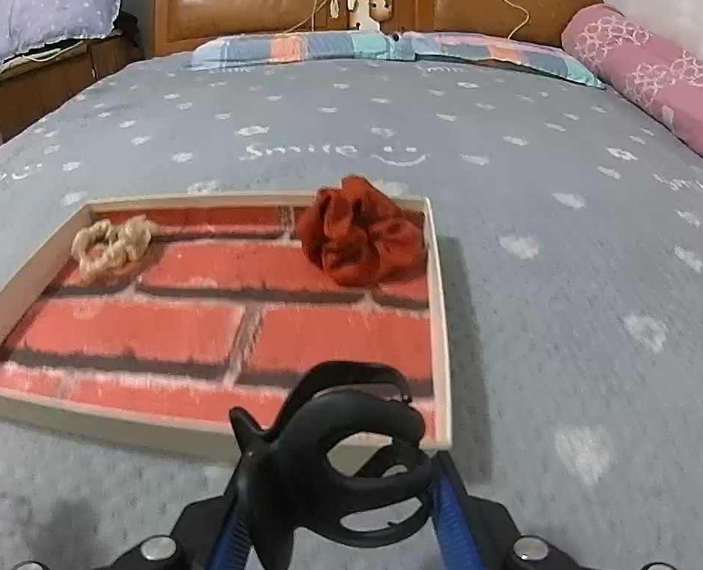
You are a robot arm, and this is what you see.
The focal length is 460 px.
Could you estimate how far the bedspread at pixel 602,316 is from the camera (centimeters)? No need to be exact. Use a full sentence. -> The camera sees the bedspread at pixel 602,316 at a depth of 31 cm.
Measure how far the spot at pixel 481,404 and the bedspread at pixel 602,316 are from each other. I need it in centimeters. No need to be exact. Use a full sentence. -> Measured point to point, the spot at pixel 481,404 and the bedspread at pixel 602,316 are 14 cm apart.
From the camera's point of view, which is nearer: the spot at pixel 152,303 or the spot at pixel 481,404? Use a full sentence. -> Out of the spot at pixel 152,303 and the spot at pixel 481,404, closest to the camera is the spot at pixel 481,404.
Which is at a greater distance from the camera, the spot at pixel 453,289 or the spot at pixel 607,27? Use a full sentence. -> Of the pair the spot at pixel 453,289 and the spot at pixel 607,27, the one farther out is the spot at pixel 607,27.
